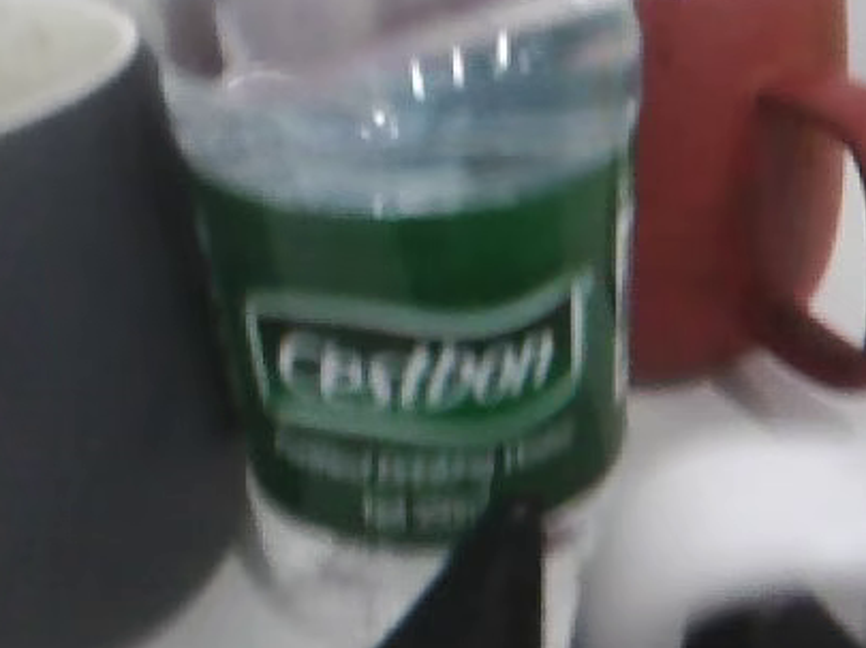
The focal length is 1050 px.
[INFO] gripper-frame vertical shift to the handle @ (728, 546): Up by 0.013 meters
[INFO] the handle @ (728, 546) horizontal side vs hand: Right
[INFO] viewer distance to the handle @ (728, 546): 0.103 meters
